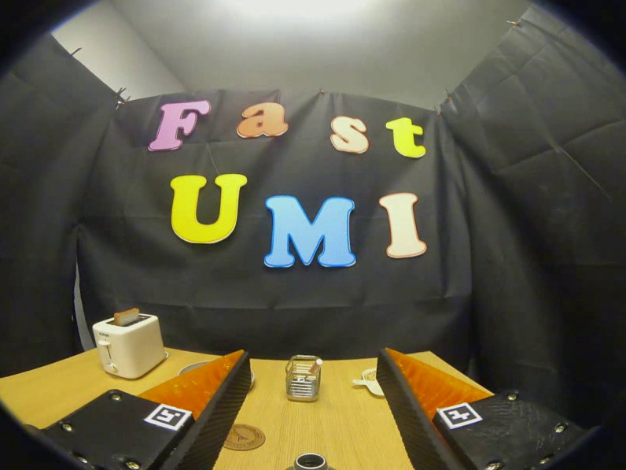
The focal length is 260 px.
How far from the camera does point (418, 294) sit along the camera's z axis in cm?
81.1

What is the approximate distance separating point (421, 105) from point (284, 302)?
4.628ft

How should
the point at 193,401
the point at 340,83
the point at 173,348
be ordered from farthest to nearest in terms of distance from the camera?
1. the point at 340,83
2. the point at 173,348
3. the point at 193,401

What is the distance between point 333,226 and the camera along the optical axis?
909 millimetres

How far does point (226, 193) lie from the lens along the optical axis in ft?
3.110

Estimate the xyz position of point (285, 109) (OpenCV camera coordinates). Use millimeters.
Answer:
(-128, -678, 1072)

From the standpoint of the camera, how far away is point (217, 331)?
2.664 ft

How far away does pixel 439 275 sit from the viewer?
2.692 feet

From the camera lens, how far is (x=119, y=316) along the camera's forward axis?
0.506 m

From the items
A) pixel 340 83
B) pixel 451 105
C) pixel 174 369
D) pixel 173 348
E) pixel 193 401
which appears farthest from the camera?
pixel 340 83

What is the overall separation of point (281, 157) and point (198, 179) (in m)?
0.356

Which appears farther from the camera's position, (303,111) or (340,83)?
(340,83)

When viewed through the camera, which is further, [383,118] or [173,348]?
[383,118]

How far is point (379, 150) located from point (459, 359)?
3.256ft

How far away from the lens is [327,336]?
0.809 m

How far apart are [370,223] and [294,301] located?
16.15 inches

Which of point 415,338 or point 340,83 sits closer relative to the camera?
point 415,338

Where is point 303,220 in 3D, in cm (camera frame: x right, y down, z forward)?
(-3.2, -5.8, 91.6)

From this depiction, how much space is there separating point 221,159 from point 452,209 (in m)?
0.958

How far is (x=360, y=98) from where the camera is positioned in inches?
42.40

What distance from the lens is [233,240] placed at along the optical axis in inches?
35.60

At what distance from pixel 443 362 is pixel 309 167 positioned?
0.909 m

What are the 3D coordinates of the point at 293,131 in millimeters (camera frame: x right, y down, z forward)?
(-84, -515, 1030)
